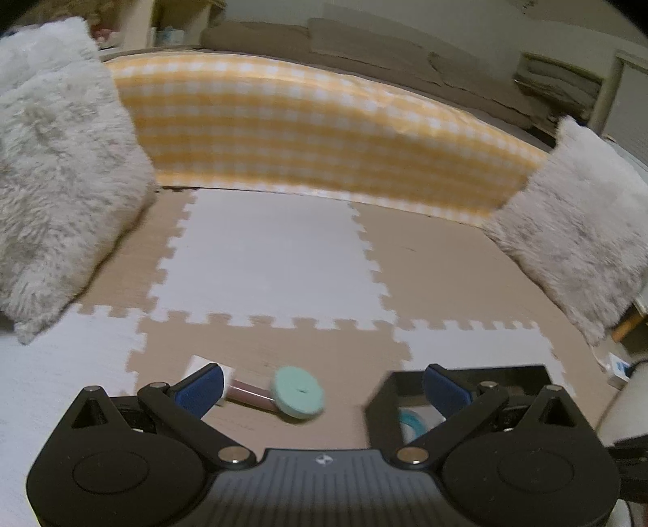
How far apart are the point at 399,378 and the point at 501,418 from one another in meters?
0.156

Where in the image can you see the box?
(466, 375)

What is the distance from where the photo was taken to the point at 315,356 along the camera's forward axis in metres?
0.306

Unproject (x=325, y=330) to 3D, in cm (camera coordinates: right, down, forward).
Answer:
(0.3, 3.8, 33.2)

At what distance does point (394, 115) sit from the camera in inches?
16.26

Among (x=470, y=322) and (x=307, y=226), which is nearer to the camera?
(x=470, y=322)

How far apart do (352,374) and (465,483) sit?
0.838 ft

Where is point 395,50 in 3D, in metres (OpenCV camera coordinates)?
(0.408, -1.372, 1.236)

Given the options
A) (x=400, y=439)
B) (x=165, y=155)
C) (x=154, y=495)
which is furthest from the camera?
(x=165, y=155)

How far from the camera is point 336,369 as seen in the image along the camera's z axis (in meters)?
0.300

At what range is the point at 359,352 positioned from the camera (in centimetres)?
31.9

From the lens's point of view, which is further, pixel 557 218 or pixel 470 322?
pixel 557 218

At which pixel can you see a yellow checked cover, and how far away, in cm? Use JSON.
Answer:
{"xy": [316, 134], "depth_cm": 43.5}

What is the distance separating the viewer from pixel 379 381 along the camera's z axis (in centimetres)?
29.8

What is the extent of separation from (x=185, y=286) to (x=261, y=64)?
34.8 cm

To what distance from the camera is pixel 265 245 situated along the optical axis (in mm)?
414

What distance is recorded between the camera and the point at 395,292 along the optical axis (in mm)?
399

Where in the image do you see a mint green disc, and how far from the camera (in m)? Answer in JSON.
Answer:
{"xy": [299, 391], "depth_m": 0.250}

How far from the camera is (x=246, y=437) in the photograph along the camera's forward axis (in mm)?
232

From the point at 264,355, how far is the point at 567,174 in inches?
25.16
